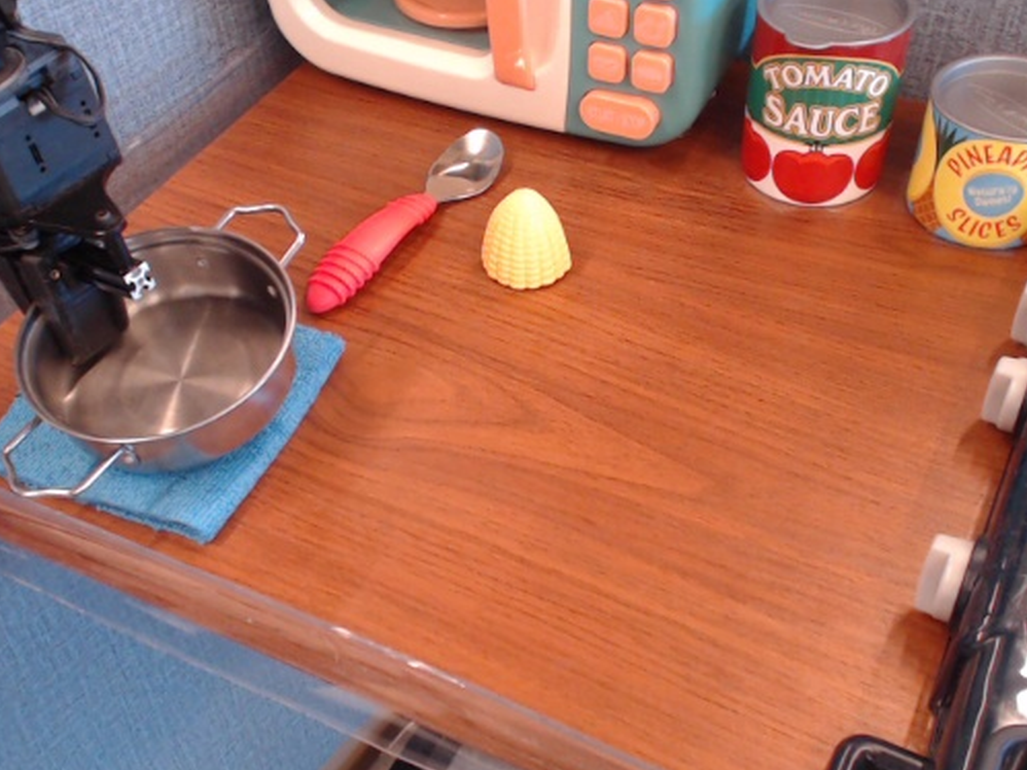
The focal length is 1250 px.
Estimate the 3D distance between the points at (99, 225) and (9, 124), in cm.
4.5
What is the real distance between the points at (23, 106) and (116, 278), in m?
0.06
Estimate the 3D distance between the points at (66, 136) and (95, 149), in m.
0.01
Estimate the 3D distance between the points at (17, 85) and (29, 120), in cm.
1.5
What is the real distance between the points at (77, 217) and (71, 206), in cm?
0.9
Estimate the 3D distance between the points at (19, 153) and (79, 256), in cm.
3.9
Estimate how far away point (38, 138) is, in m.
0.42
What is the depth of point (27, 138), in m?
0.42
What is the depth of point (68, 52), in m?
0.42
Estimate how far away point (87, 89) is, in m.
0.43
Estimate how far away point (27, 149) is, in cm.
41.9
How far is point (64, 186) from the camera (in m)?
0.43
